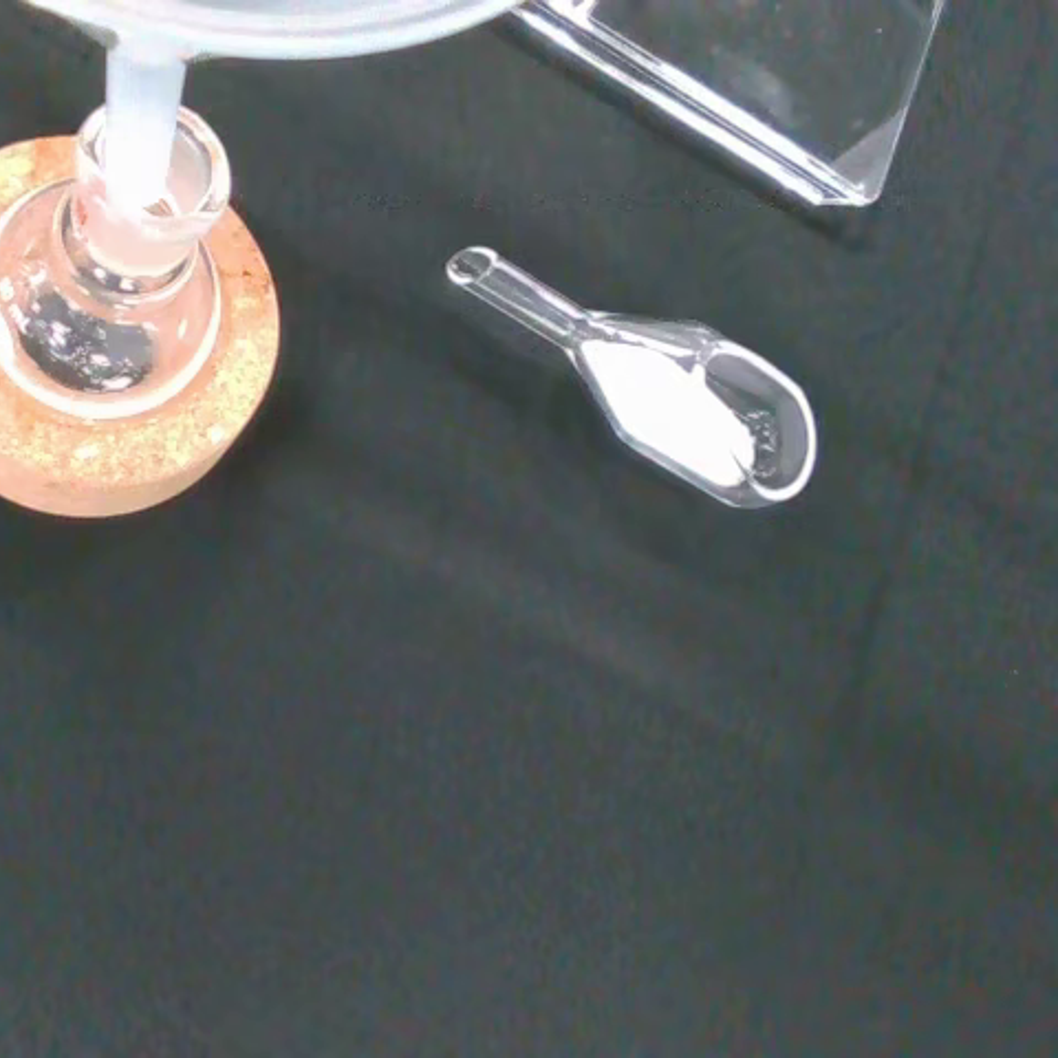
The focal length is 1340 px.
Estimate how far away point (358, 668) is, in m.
0.317
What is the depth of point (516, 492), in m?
0.340
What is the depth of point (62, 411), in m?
0.280
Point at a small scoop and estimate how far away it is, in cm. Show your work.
Location: (693, 402)
Edge pixels: (454, 257), (809, 471)
Size in pixels = √((809 - 454)² + (471 - 257)²) = 415 px
Physical size ≈ 10.7 cm
Depth = focal length × physical size / size in pixels = 1340 × 10.7 / 415 = 34.5 cm
